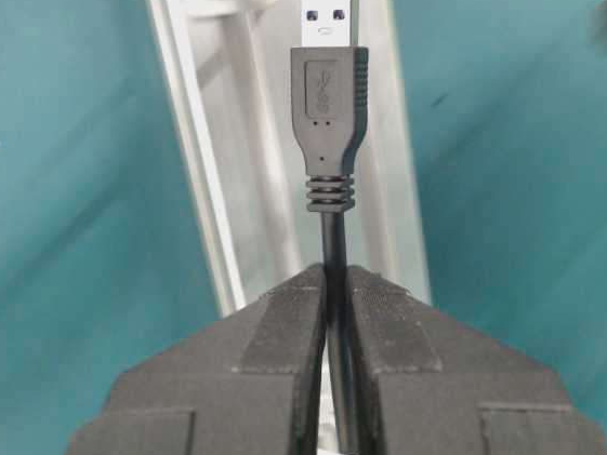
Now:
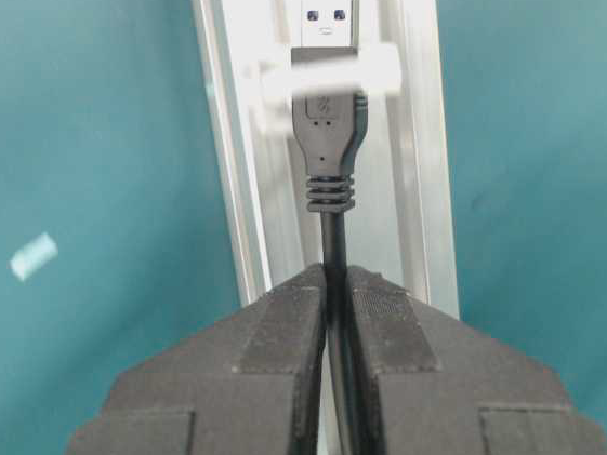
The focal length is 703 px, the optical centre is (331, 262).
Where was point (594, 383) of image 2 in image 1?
[575, 285]
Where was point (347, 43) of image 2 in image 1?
moved
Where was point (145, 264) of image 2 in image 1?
[93, 157]
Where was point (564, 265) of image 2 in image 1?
[537, 162]
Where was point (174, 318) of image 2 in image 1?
[128, 214]
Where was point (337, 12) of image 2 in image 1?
moved
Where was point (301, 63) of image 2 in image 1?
moved
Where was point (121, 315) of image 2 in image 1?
[72, 210]
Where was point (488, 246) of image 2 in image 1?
[456, 142]
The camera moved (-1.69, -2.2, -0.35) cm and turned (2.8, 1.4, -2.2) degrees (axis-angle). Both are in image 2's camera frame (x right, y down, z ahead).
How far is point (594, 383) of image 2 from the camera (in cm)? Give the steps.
Same point in image 1: (575, 285)
Lens distortion: small
With the camera's turn undone = (575, 285) rotated by (-2.8, -1.4, 2.2) degrees = (555, 328)
Parallax in y = 328 - 383 = -55 px
Pixels from centre = 328 - 262 = 66 px
Depth = (focal length · move down - pixels from centre · move ahead) / parallax = (703 · (-2.2) - 66 · (-0.35)) / (-55) = (-1546.6 - (-23.1)) / (-55) = -1523.5 / (-55) = 27.7 cm
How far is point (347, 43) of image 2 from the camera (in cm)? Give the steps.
Same point in image 1: it moved, so can't triangulate
Depth by eye ≈ 12.8 cm
